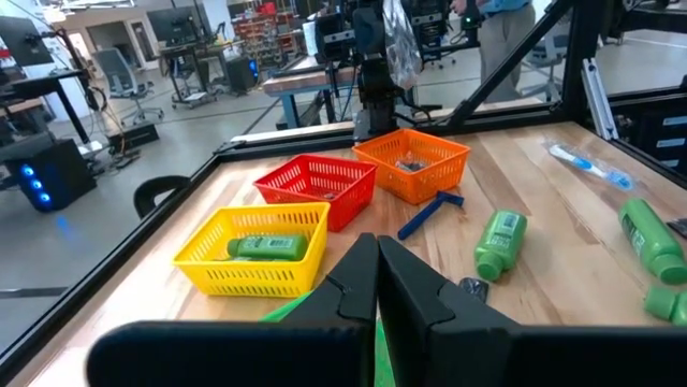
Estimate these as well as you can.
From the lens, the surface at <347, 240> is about 44.5 centimetres away.
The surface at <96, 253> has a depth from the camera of 214.3 centimetres.
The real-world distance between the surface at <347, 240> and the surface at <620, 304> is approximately 28.1 centimetres.
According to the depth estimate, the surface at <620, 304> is 29.5 centimetres from the camera.
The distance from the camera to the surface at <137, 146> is 389.3 centimetres.
